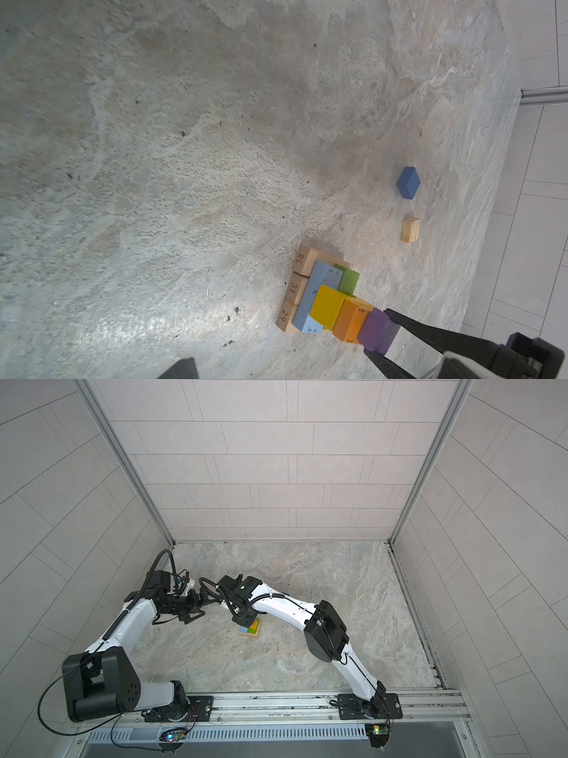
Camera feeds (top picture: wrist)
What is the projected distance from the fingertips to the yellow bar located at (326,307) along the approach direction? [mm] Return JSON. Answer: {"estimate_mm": 109}
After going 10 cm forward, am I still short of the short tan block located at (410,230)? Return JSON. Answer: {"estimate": true}
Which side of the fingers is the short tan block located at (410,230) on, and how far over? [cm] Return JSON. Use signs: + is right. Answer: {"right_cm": 13.8}
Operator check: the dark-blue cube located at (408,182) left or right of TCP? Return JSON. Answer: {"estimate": "right"}
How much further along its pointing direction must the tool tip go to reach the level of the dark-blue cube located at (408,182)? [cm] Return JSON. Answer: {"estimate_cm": 27.0}
